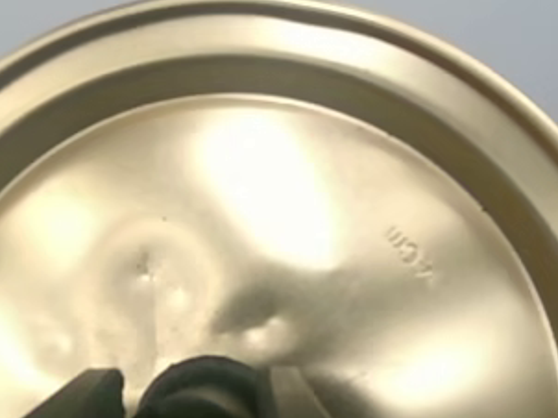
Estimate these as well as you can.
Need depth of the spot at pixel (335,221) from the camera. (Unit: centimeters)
15.2 centimeters
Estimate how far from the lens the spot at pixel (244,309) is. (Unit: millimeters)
149 millimeters
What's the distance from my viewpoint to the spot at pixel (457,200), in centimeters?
15.2 centimeters
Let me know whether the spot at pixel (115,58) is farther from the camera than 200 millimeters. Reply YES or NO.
NO
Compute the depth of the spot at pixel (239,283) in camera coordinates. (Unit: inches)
5.9 inches
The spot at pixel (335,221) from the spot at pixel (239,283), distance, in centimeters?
2.4 centimeters
